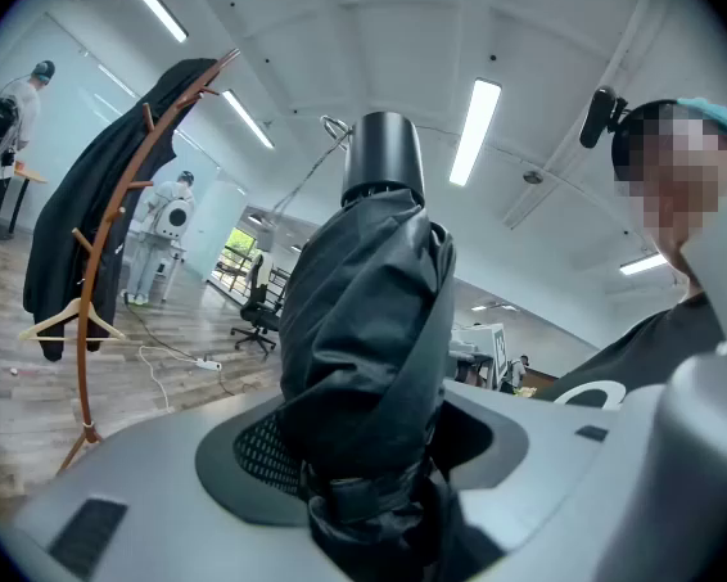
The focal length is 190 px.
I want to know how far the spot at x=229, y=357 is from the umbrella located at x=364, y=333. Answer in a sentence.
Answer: In the real scene, the spot at x=229, y=357 and the umbrella located at x=364, y=333 are separated by 2.39 m, point to point.
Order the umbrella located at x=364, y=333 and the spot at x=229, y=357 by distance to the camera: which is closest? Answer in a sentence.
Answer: Checking the umbrella located at x=364, y=333 against the spot at x=229, y=357, the one with less depth is the umbrella located at x=364, y=333.
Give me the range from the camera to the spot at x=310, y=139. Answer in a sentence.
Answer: The spot at x=310, y=139 has a depth from the camera of 3.09 m.
